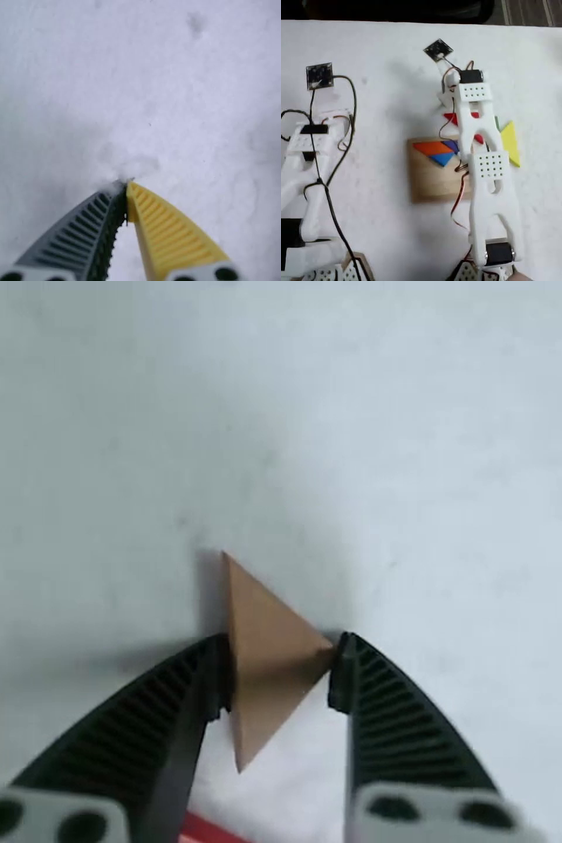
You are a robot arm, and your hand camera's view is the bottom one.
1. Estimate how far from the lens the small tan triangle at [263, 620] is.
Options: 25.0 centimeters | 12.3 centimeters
12.3 centimeters
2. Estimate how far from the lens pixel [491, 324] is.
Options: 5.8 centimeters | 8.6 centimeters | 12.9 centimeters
12.9 centimeters
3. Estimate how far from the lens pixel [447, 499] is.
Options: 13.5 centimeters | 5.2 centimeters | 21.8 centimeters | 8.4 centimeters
13.5 centimeters
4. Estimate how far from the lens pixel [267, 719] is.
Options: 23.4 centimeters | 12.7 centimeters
12.7 centimeters
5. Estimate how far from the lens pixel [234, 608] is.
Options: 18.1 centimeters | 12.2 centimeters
12.2 centimeters
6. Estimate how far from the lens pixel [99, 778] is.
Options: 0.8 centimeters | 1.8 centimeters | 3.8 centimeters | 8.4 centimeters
8.4 centimeters
